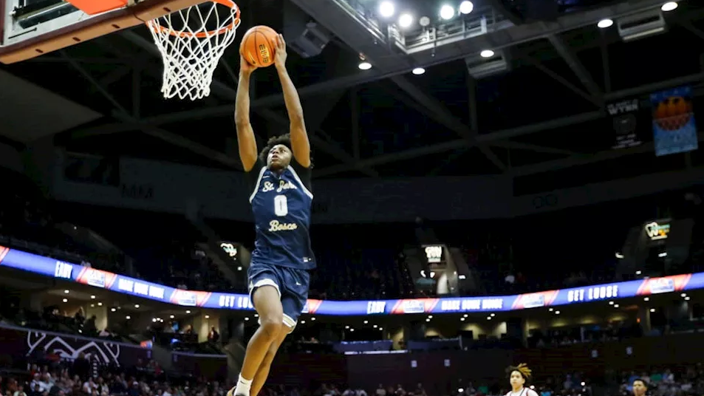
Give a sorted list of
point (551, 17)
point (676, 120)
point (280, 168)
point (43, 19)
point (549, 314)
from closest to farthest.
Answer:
point (280, 168) < point (43, 19) < point (551, 17) < point (676, 120) < point (549, 314)

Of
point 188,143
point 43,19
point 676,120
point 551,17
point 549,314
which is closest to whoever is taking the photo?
point 43,19

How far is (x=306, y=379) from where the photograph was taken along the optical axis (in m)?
38.7

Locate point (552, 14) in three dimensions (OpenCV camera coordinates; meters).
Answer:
(5.18, -4.75, 23.19)

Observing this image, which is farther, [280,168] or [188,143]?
[188,143]

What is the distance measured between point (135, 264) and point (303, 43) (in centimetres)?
1481

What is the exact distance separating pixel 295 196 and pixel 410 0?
20.5 metres

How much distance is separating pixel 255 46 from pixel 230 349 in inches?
1301

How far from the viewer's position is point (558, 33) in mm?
25719

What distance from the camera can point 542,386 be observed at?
3694 cm

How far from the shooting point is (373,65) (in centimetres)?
2610

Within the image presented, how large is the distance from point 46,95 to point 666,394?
23061mm

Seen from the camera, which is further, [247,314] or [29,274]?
[247,314]

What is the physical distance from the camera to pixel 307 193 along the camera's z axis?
614 centimetres

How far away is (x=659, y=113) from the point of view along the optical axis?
2889 centimetres

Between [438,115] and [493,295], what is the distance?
1007cm

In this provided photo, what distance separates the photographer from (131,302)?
119ft

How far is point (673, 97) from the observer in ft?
93.0

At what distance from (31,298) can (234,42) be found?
1299 centimetres

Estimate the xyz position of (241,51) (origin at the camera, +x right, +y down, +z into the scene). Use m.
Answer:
(-0.72, -0.96, 5.87)

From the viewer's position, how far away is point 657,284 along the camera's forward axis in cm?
3501

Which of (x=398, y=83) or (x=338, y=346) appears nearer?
(x=398, y=83)

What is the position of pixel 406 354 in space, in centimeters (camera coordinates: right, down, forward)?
(243, 699, 3943)
